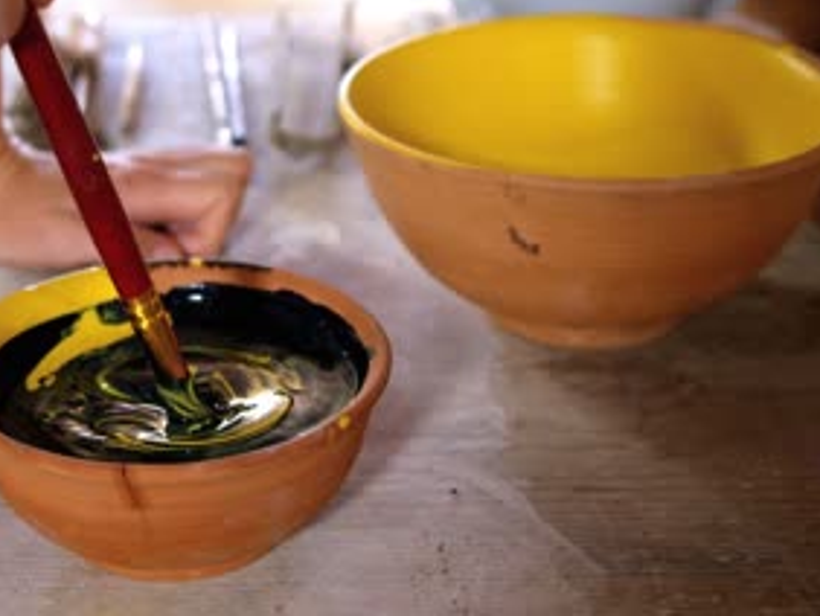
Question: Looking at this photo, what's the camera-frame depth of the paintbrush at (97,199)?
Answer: 62.5 cm

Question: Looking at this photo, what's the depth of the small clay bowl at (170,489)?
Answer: 55.3 cm

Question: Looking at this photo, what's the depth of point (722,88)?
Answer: 74.7 cm

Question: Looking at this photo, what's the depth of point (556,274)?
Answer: 65.6 cm

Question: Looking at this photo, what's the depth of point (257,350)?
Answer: 64.7 cm

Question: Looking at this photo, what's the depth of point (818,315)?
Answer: 71.8 cm

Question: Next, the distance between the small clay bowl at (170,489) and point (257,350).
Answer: 10.3 cm

